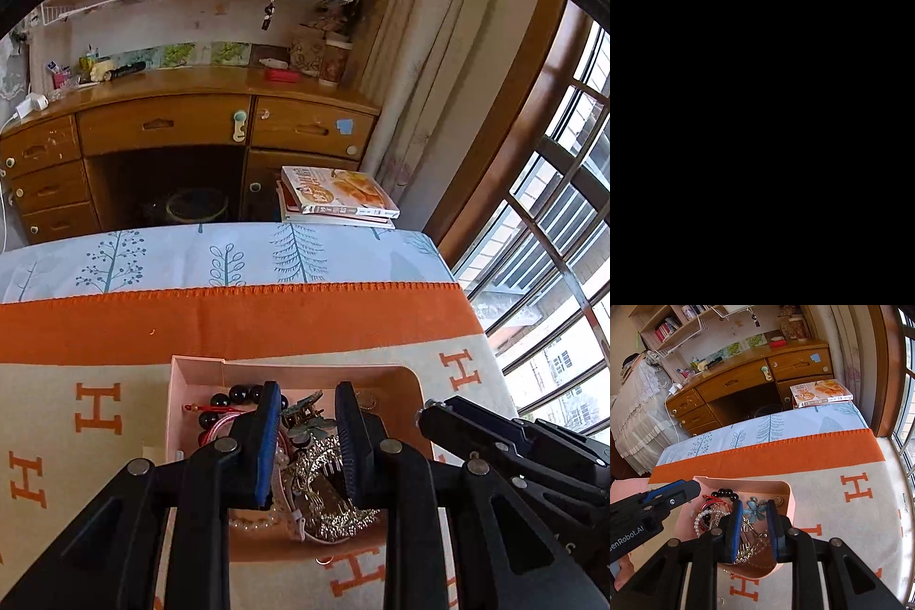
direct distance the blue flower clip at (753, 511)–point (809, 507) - 3 inches
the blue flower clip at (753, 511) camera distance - 8 inches
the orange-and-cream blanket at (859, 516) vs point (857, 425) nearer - the orange-and-cream blanket at (859, 516)
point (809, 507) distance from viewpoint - 7 inches
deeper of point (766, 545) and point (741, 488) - point (741, 488)
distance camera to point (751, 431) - 13 inches
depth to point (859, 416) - 10 inches
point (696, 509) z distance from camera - 9 inches
